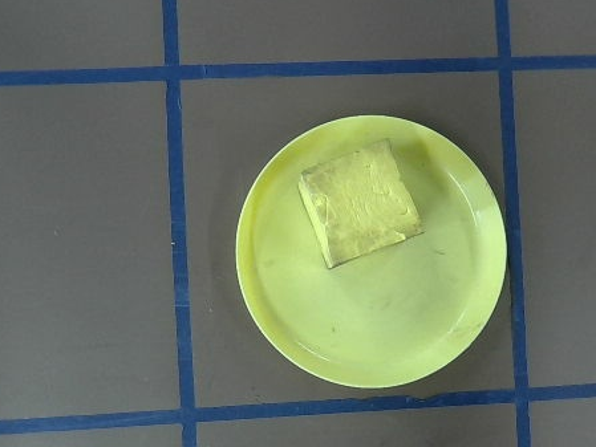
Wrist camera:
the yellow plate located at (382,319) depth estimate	426mm
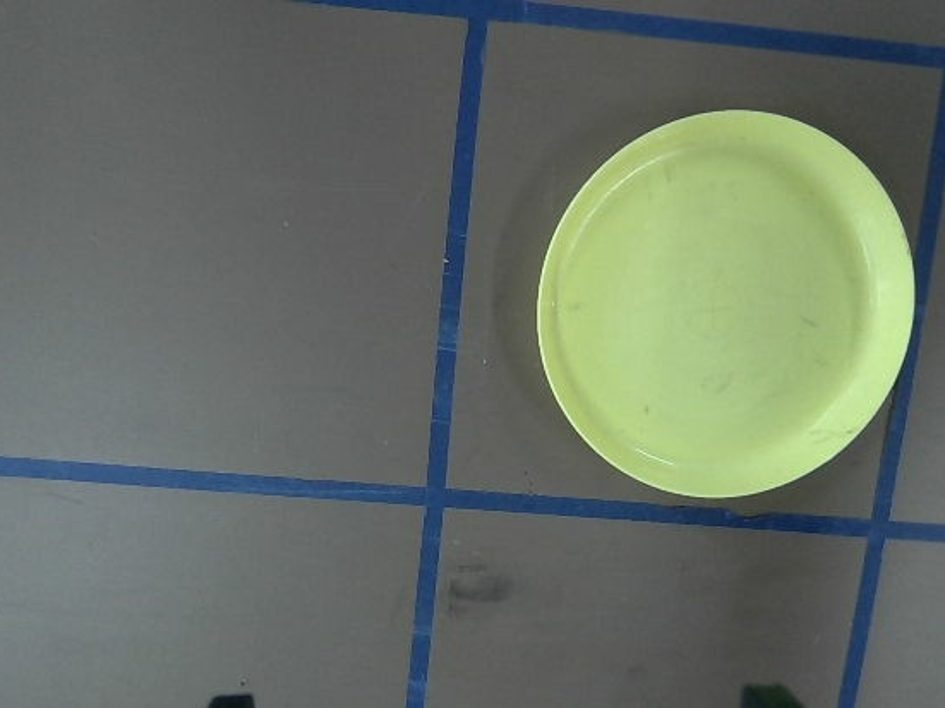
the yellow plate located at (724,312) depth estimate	394mm
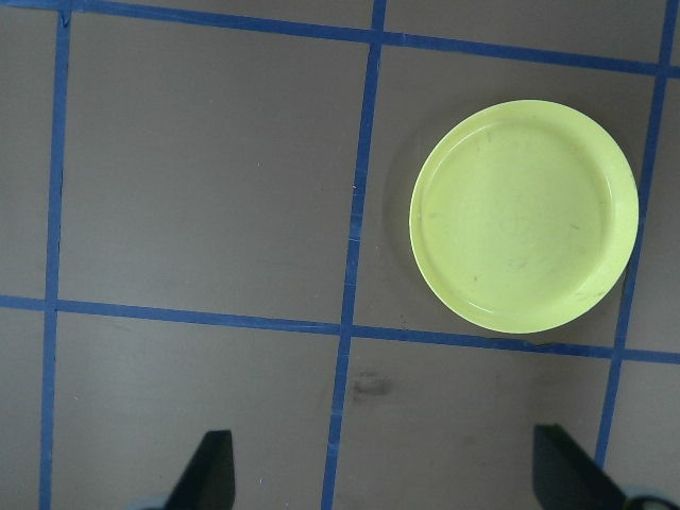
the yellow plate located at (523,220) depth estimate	402mm
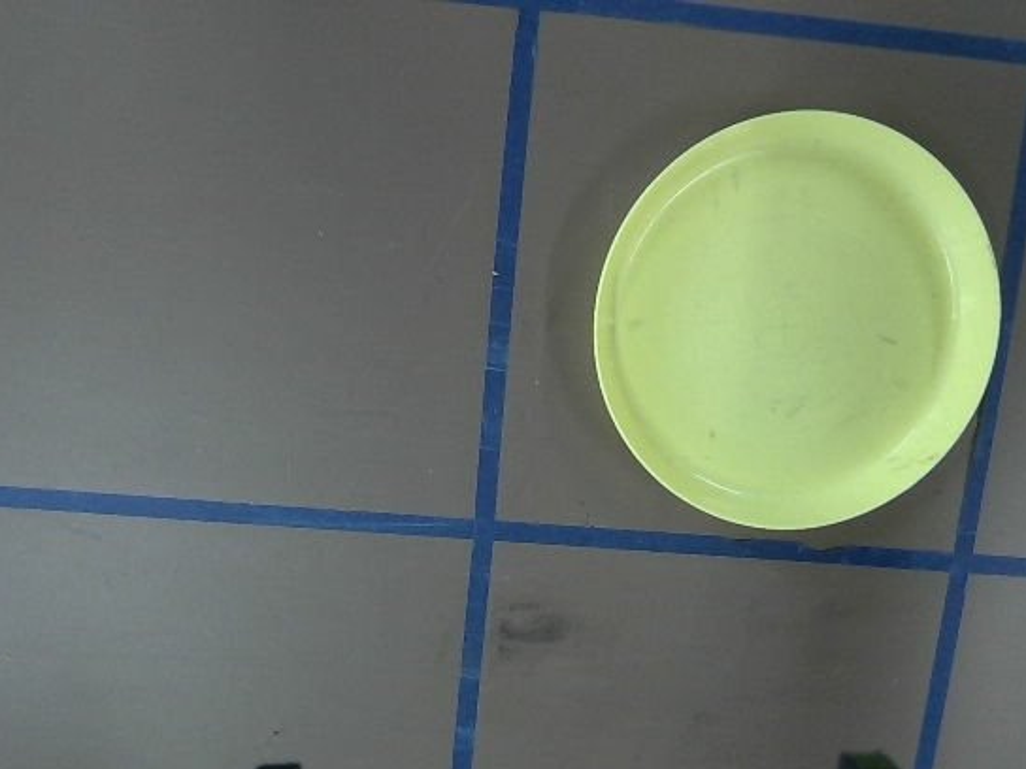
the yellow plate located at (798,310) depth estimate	399mm
